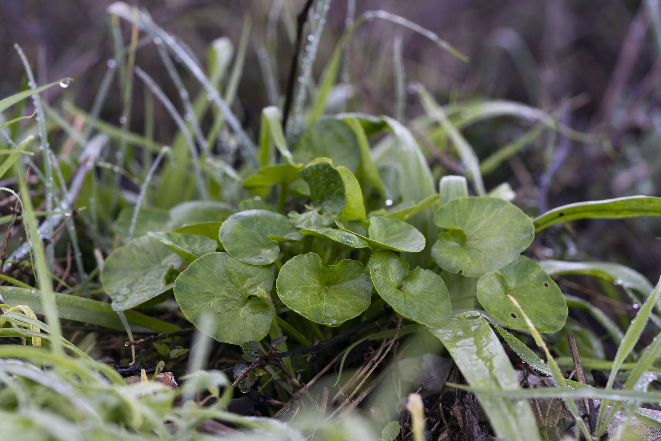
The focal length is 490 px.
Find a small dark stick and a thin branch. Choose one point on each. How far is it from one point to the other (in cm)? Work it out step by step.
Small dark stick: pixel (584, 381), depth ≈ 14.4 cm
Thin branch: pixel (160, 336), depth ≈ 14.9 cm
Gap in the image plane ≈ 12.8 cm
Depth gap = 14.9 - 14.4 = 0.5 cm
Straight-line distance = sqrt(gap in the image plane^2 + depth gap^2) = sqrt(12.8^2 + 0.5^2) = 12.8 cm
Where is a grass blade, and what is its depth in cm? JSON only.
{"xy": [602, 273], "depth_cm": 18.3}
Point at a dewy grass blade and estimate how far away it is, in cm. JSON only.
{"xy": [44, 154], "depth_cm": 17.9}
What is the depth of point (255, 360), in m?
0.140
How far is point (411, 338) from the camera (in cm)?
15.7
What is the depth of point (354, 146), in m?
0.187
